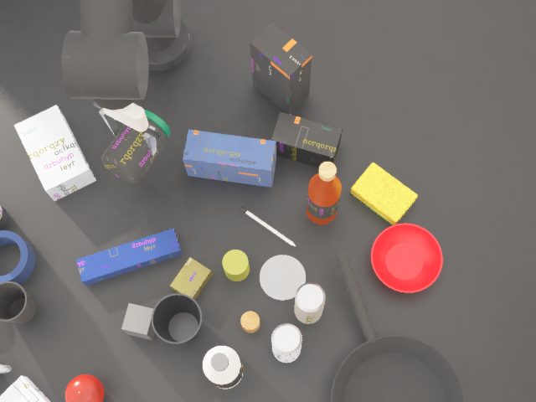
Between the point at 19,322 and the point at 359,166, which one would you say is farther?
the point at 359,166

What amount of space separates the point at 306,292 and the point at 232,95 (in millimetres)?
485

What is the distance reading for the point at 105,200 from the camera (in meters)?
1.59

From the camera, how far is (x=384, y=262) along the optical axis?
1.53 m

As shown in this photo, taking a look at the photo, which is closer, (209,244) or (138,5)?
(138,5)

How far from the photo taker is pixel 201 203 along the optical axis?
158.2cm

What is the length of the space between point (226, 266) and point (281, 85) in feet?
1.20

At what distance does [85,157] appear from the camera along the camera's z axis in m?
1.61

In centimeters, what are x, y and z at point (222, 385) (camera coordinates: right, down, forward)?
(-8.0, 32.6, 140.2)

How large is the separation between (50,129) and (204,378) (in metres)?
0.57

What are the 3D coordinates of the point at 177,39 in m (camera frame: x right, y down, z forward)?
(-0.190, -0.336, 1.658)

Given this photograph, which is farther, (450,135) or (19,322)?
(450,135)

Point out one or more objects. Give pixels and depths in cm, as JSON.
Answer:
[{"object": "sponge", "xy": [383, 193], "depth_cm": 154.6}, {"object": "can", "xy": [309, 302], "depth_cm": 138.1}]

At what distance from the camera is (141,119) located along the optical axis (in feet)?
4.33

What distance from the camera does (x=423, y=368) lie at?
1.47 m

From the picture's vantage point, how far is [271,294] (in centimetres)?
151.9

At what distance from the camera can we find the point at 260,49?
1.49 metres

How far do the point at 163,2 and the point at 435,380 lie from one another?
2.855 ft
